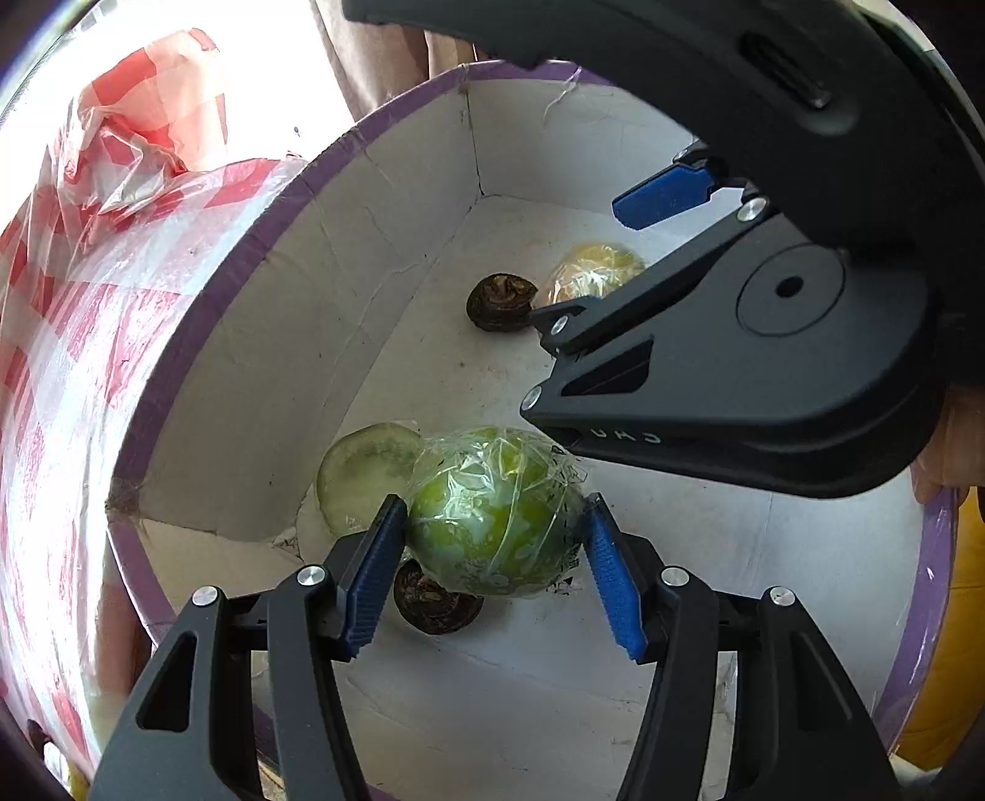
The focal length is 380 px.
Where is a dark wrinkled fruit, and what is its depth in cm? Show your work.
Location: (500, 299)
Edge pixels: (492, 331), (507, 274)
Apparent span = √((507 - 492)² + (331 - 274)²) = 59 px
Actual span ≈ 3.3 cm
Depth = focal length × actual span / apparent span = 380 × 3.3 / 59 = 21.3 cm
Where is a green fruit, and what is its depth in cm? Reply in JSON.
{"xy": [497, 501], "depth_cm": 10.0}
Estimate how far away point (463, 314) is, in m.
0.223
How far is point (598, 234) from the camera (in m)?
0.241
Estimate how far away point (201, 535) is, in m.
0.114
